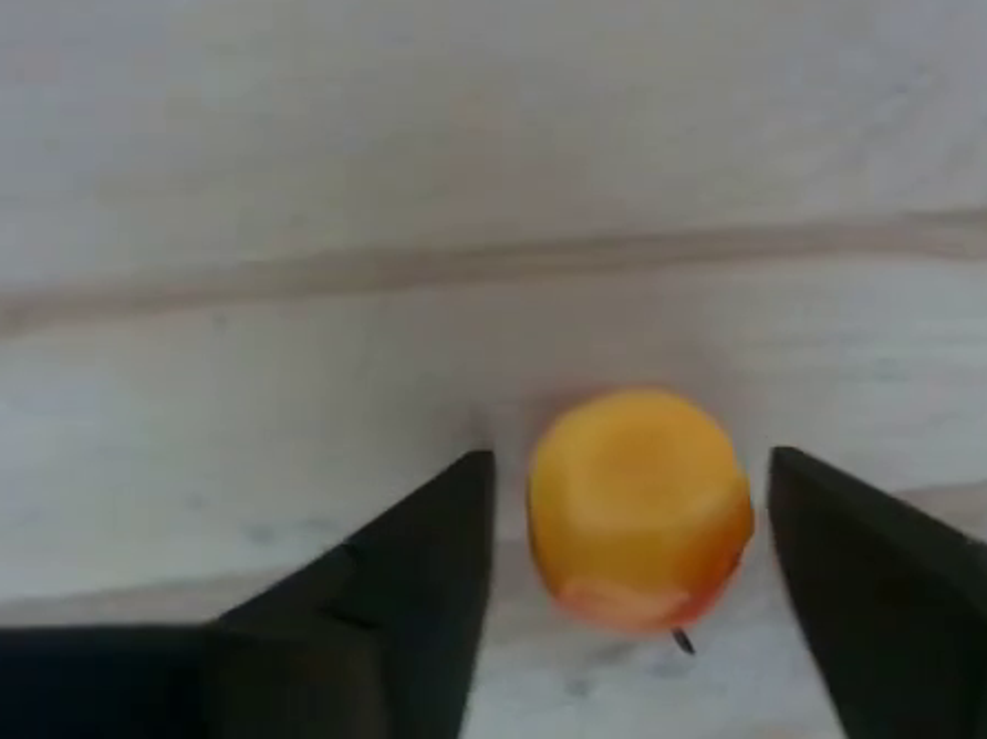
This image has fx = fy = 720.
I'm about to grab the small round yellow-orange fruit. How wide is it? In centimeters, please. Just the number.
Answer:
2.9
